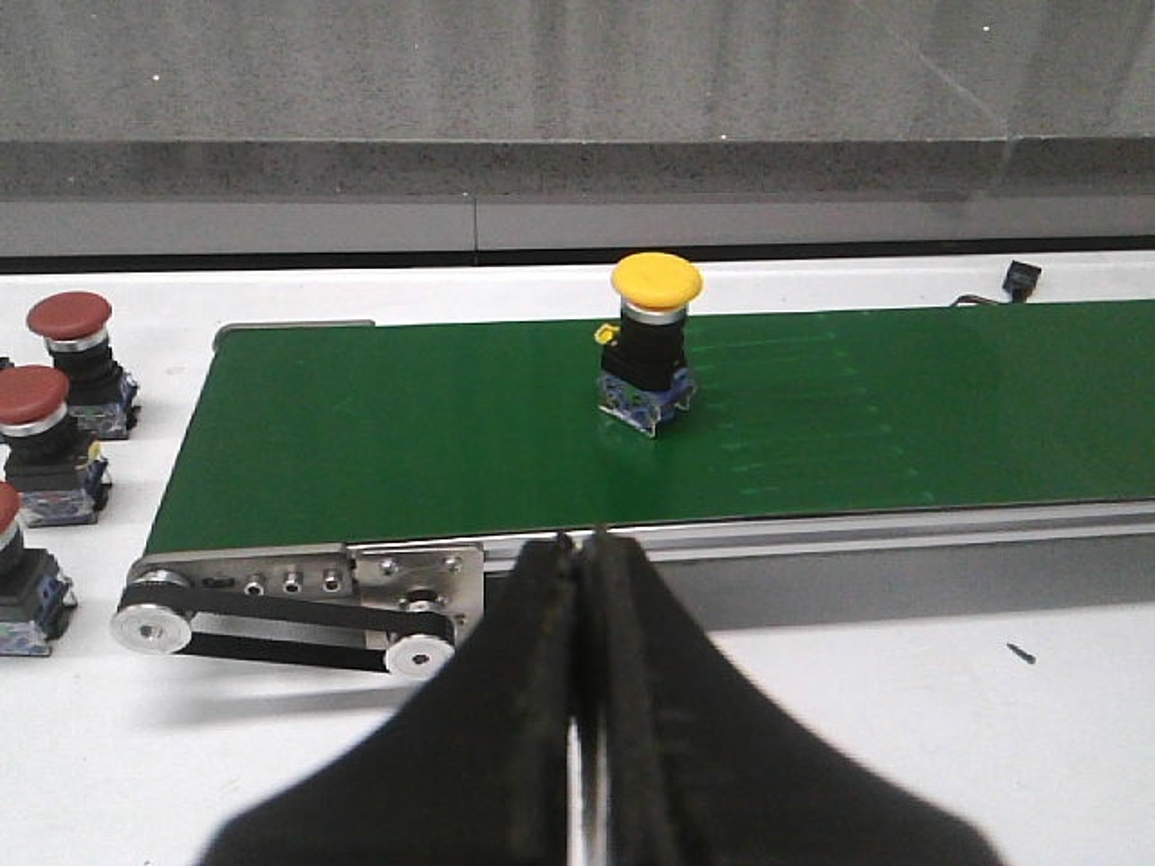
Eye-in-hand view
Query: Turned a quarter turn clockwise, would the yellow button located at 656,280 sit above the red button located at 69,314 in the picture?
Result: no
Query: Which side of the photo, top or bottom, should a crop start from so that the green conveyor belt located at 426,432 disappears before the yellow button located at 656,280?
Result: bottom
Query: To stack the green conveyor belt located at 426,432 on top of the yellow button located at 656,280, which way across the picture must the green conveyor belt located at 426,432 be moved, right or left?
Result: right
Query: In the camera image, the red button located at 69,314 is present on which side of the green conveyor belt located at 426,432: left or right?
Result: left
